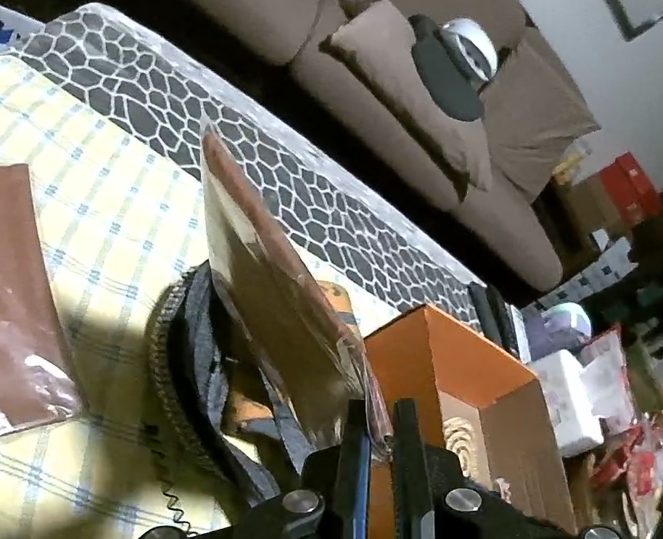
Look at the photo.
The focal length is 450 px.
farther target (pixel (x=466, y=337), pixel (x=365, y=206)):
Pixel (x=365, y=206).
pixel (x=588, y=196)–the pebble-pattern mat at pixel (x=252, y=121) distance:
215.3 centimetres.
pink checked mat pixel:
Pink checked mat not visible.
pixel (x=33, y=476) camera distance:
17.1 centimetres.
